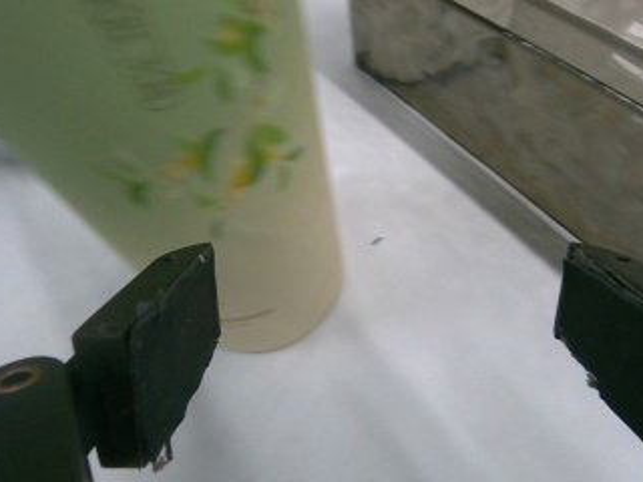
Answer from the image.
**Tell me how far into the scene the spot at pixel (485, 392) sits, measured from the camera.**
6.8 in

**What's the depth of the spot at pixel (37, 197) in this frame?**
10.4 in

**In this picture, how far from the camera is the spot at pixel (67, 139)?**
3.6 in

